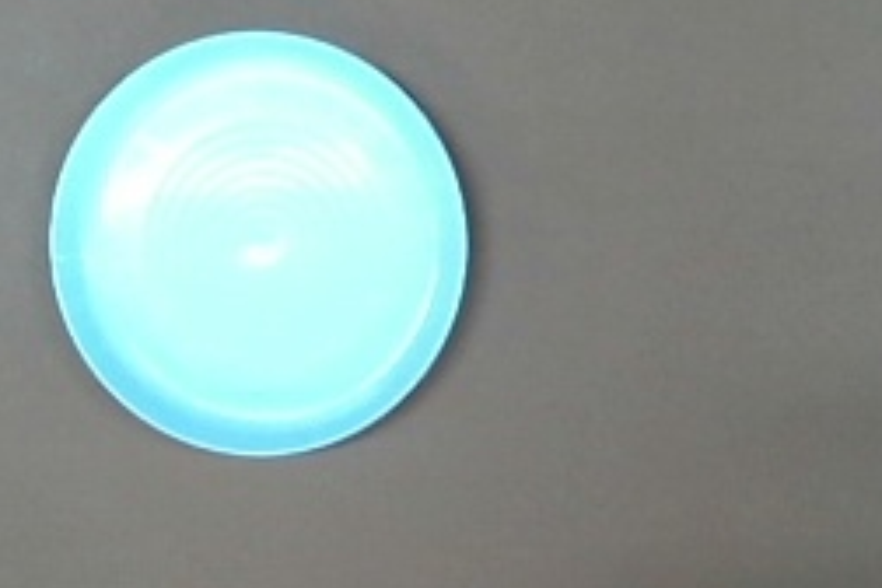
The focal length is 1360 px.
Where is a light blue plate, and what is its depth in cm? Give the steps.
Location: (257, 208)
Edge pixels: (164, 431), (351, 59)
Size in the image = √((351 − 164)² + (431 − 59)²) = 416 px
Physical size ≈ 18.5 cm
Depth = focal length × physical size / size in the image = 1360 × 18.5 / 416 = 60.5 cm
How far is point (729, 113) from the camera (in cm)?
59.4
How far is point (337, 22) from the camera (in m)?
0.601
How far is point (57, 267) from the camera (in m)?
0.606
